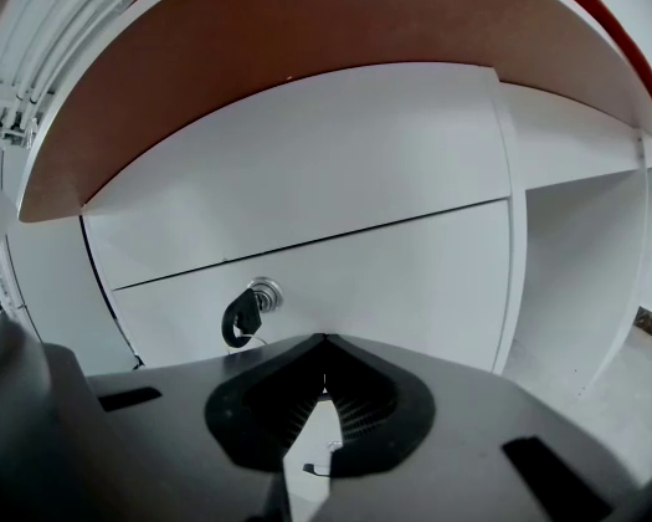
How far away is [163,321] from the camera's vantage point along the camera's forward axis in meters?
0.119

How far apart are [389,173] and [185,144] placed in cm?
11.5

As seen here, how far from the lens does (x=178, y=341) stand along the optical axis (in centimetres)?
12.3

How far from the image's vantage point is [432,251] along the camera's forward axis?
0.097 metres

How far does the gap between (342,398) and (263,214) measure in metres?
0.107

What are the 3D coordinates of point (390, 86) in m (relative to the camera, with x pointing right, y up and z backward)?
(0.033, 0.087, -0.069)

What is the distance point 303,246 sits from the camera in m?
0.098

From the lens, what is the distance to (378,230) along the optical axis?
94 mm

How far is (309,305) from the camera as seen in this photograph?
0.351 ft

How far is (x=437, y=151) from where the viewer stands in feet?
0.261

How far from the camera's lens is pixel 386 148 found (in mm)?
81

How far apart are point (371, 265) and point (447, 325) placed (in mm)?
69

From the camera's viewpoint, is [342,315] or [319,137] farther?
[342,315]

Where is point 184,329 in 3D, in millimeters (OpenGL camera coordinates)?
(-106, -54, -119)

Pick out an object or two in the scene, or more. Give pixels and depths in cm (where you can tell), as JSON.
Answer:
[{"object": "white drawer", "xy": [419, 280], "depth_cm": 10.2}, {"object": "lock", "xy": [260, 296]}]

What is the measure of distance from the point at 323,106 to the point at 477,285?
138 millimetres

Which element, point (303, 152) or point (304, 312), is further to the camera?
point (304, 312)
